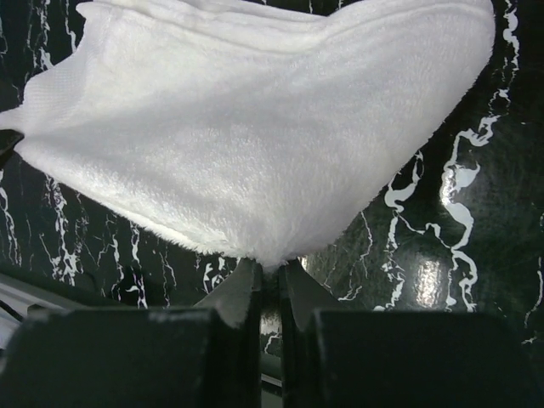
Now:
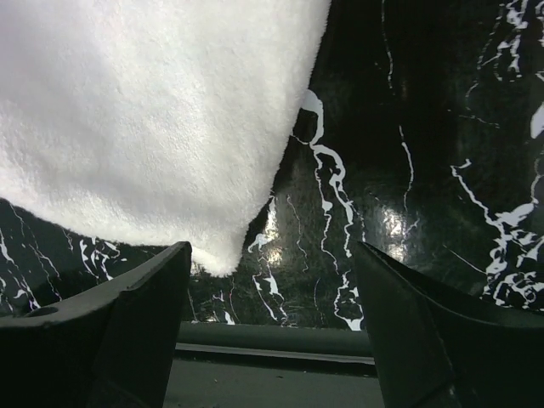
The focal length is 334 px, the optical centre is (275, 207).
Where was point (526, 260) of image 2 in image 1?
out of view
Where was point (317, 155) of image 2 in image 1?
[455, 258]
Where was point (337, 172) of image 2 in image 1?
[470, 277]
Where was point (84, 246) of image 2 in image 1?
[210, 268]
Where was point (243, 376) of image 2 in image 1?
out of view
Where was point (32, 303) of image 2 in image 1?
[141, 300]
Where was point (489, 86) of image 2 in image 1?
out of view
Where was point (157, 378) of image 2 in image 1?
on the gripper
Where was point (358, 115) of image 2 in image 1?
[503, 238]
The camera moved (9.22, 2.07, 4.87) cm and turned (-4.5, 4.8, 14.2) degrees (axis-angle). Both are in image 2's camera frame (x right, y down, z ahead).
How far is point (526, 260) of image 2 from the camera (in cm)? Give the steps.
Match in image 1: out of view, so can't triangulate
Depth ≈ 20.2 cm
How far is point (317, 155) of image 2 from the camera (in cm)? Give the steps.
Match in image 1: (455, 258)
Lens distortion: small
Corrected for the turn = (455, 258) rotated by (4.5, -4.8, -14.2) degrees = (423, 190)
Shift in x = 423 - 317 = 106 px
Pixels from centre = 423 - 275 = 148 px
Depth = (focal length × move right - pixels from centre × move ahead) / shift = (334 × 9.22 - 148 × 4.87) / 106 = (3079.48 - 720.76) / 106 = 2358.72 / 106 = 22.3 cm
